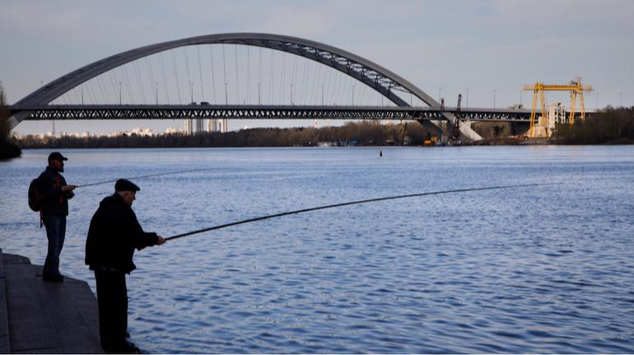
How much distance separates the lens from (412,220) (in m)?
21.0

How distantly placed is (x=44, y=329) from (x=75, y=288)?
2.42 metres

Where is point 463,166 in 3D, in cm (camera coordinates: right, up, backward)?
(1222, 89, -6644)

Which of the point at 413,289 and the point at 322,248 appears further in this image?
the point at 322,248

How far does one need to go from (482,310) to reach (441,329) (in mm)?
1081

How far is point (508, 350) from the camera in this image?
25.8ft

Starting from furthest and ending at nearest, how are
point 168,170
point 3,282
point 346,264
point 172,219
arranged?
point 168,170
point 172,219
point 346,264
point 3,282

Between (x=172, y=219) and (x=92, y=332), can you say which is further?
(x=172, y=219)

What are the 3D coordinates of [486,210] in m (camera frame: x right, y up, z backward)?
(5.09, -0.99, -24.05)

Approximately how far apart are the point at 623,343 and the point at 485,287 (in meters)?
3.03

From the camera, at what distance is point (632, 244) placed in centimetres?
1532

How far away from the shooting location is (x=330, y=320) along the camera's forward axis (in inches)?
363

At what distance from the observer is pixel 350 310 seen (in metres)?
9.75

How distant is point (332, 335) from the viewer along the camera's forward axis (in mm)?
8555

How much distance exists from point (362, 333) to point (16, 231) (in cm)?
1296

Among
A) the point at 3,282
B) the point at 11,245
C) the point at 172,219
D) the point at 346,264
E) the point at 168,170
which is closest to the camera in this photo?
the point at 3,282

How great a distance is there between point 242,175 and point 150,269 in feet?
137

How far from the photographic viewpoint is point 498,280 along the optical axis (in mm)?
11586

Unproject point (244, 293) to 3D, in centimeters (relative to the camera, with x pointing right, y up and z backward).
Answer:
(-99, -158, -1089)

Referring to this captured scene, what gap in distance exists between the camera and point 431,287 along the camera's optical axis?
439 inches

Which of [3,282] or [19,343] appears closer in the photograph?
[19,343]

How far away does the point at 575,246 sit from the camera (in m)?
15.2

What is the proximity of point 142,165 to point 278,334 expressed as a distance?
238 feet
